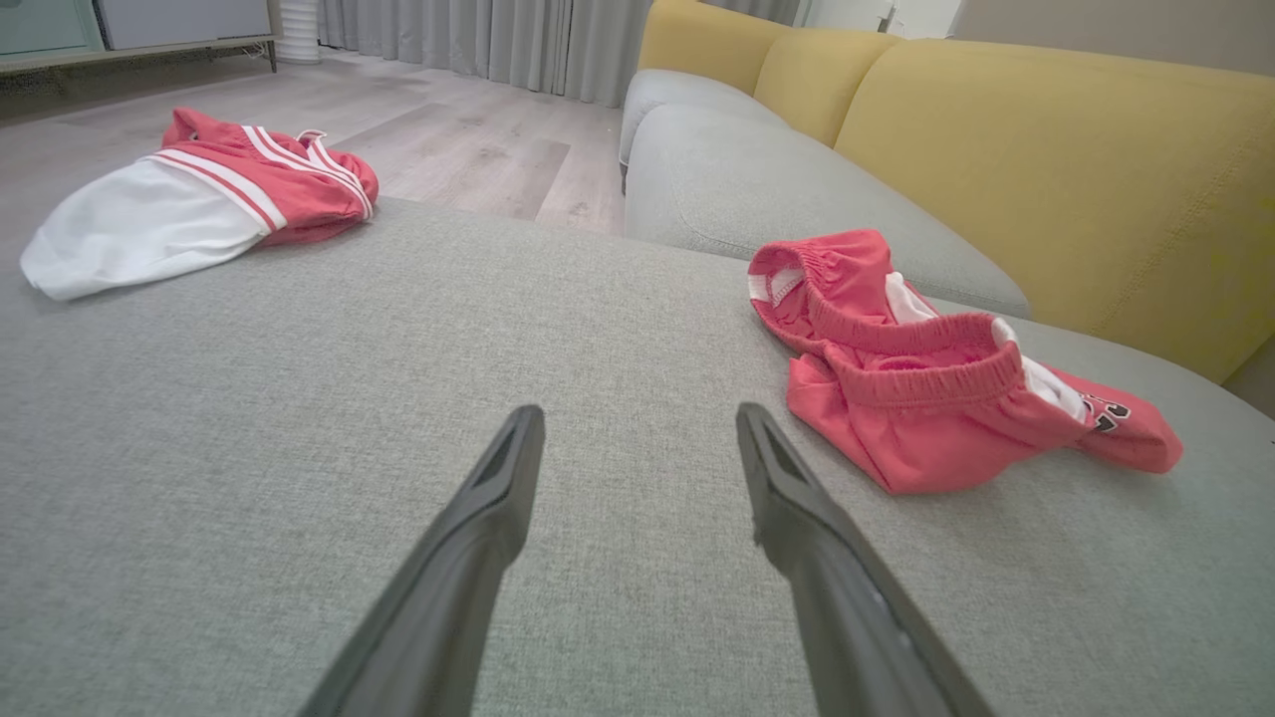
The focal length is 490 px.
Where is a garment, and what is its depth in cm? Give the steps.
Position in the image: (926, 379)
Edge pixels: (884, 488), (993, 315)
Size in pixels = sqrt((993 - 884)^2 + (488 - 315)^2) = 204 px
Real size ≈ 8.9 cm
Distance = focal length * real size / size in pixels = 490 * 8.9 / 204 = 21.4 cm
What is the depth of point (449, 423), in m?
0.205
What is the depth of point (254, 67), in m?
2.293
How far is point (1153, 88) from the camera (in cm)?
62.7
